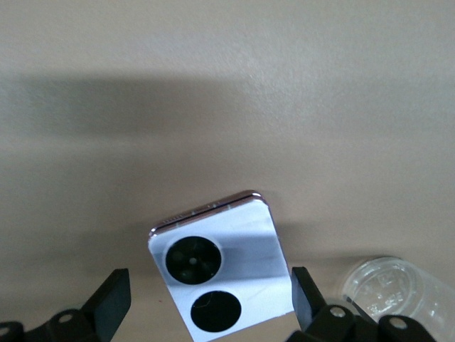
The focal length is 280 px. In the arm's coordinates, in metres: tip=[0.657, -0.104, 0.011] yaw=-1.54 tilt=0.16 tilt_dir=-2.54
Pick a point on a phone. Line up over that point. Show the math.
Phone: pixel (234, 249)
Where the gripper would land: (210, 268)
Error right in the picture ~ 0.015 m
Error up in the picture ~ 0.012 m
Picture right, in the arm's axes = (cos(yaw), sin(yaw)) = (cos(-1.54), sin(-1.54)) = (0.031, -1.000)
Picture up, in the arm's axes = (-sin(yaw), cos(yaw)) = (1.000, 0.031)
Move = error right * picture right + error up * picture up = 0.015 * (0.031, -1.000) + 0.012 * (1.000, 0.031) = (0.012, -0.015) m
Goal = tip + move = (0.657, -0.104) + (0.012, -0.015) = (0.669, -0.119) m
Distance to move = sqrt(0.012**2 + (-0.015)**2) = 0.019 m
Lined up before the move (within 0.02 m)? 0.019 < 0.02, so yes
